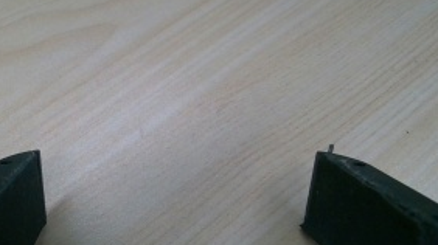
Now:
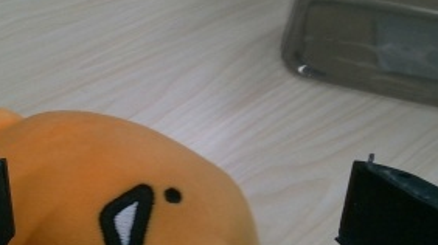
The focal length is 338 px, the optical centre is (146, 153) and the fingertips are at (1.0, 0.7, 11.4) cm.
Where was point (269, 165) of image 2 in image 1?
[27, 13]
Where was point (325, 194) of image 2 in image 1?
[103, 44]
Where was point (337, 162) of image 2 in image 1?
[135, 0]
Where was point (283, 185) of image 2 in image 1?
[40, 37]
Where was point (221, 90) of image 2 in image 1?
out of view
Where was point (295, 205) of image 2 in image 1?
[51, 61]
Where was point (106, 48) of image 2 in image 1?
out of view
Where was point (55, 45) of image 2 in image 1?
out of view
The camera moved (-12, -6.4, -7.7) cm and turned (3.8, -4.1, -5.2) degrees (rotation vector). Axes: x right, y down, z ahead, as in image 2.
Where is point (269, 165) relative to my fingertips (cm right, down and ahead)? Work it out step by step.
In image 1: (27, 13)
Lens distortion: small
With the camera's turn undone = (27, 13) rotated by (-3.8, 4.1, 5.2) degrees = (68, 33)
Disparity in x = 68 - 269 = -201 px
Pixels from centre = 68 - 146 = -78 px
Depth = (focal length * move right - pixels from centre * move ahead) / disparity = (338 * (-12) - (-78) * (-7.7)) / (-201) = (-4056 - 600.6) / (-201) = -4656.6 / (-201) = 23.2 cm
Right of the camera = (x - centre x) * depth / focal length = (269 - 146) * 23.2 / 338 = 8.4 cm
Down from the camera = (y - centre y) * depth / focal length = (165 - 153) * 23.2 / 338 = 0.8 cm
From the fingertips = (right, down, depth) - fingertips = (8.4, 0.8, 23.2) - (1.0, 0.7, 11.4) = (7.4, 0.1, 11.8) cm
Would closing now pinch that exact spot? no
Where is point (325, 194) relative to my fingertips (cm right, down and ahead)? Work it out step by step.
In image 1: (103, 44)
Lens distortion: small
With the camera's turn undone = (103, 44) rotated by (-3.8, 4.1, 5.2) degrees = (137, 67)
Disparity in x = 137 - 325 = -188 px
Pixels from centre = 137 - 146 = -9 px
Depth = (focal length * move right - pixels from centre * move ahead) / disparity = (338 * (-12) - (-9) * (-7.7)) / (-188) = (-4056 - 69.3) / (-188) = -4125.3 / (-188) = 21.9 cm
Right of the camera = (x - centre x) * depth / focal length = (325 - 146) * 21.9 / 338 = 11.6 cm
Down from the camera = (y - centre y) * depth / focal length = (194 - 153) * 21.9 / 338 = 2.7 cm
From the fingertips = (right, down, depth) - fingertips = (11.6, 2.7, 21.9) - (1.0, 0.7, 11.4) = (10.6, 2.0, 10.5) cm
Would closing now pinch that exact spot? no
